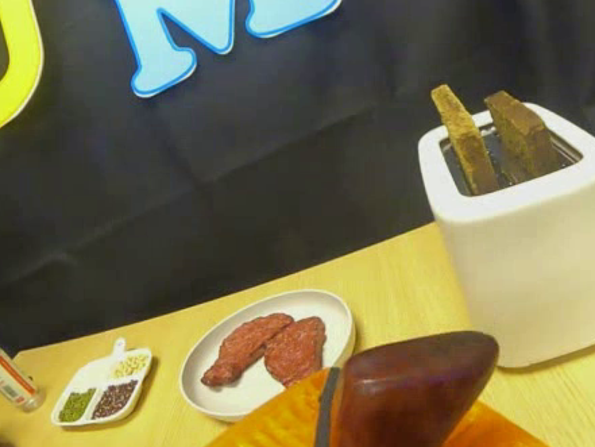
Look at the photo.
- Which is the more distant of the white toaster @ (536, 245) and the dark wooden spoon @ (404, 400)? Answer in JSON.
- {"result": "white toaster"}
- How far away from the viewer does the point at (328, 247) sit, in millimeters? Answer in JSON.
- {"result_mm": 703}
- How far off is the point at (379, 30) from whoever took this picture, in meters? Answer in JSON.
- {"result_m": 0.586}
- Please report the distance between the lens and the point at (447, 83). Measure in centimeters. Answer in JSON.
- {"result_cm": 61.4}
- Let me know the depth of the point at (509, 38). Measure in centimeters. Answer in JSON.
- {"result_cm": 58.7}
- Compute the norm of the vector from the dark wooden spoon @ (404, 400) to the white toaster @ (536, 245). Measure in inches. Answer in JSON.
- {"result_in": 8.0}
